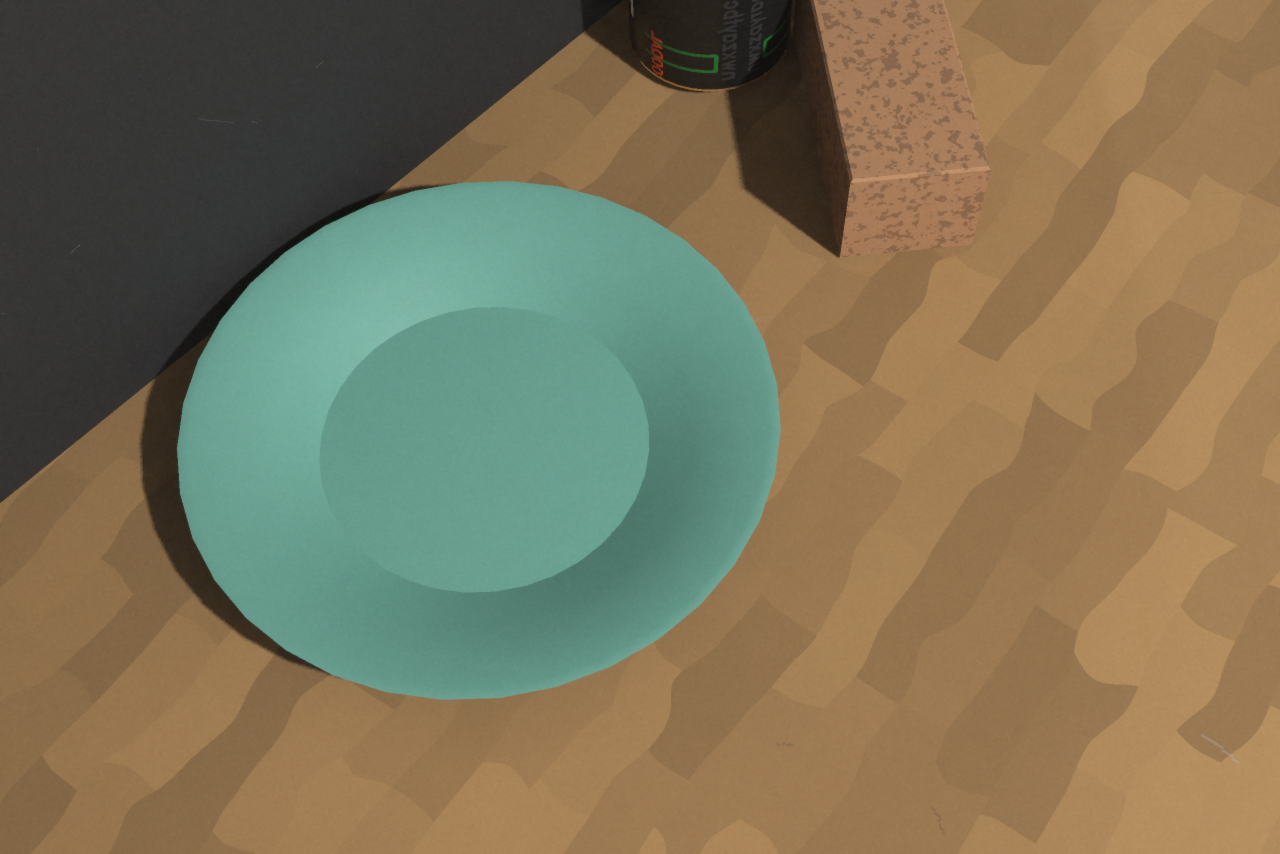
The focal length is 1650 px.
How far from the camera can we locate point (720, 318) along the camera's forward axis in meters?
0.473

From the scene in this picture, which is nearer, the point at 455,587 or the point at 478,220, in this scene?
the point at 455,587

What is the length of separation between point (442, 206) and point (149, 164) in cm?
9.4

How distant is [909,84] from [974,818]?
0.701 feet

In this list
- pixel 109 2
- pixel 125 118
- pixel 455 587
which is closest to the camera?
pixel 109 2

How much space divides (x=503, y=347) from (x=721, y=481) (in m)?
0.081

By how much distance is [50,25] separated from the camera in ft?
1.240

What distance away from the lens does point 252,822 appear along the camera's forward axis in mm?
417

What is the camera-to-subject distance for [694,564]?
433 mm

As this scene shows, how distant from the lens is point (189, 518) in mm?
441

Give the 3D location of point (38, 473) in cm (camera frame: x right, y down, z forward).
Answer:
(-17.1, 1.3, 47.0)

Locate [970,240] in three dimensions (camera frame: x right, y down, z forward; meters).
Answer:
(0.101, -0.057, 0.502)

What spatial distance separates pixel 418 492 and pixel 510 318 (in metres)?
0.063

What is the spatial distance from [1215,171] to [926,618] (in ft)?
0.603

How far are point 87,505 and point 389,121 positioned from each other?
0.144 m

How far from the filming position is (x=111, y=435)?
0.476 metres

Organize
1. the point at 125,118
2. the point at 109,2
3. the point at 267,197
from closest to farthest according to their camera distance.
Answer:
the point at 109,2 → the point at 125,118 → the point at 267,197

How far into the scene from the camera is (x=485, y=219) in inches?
19.48

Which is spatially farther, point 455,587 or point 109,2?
point 455,587

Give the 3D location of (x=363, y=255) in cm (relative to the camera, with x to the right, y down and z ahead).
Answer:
(-8.2, -5.1, 48.9)

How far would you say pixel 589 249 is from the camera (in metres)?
0.490

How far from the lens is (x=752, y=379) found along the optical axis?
18.15 inches

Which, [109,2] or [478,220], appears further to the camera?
[478,220]
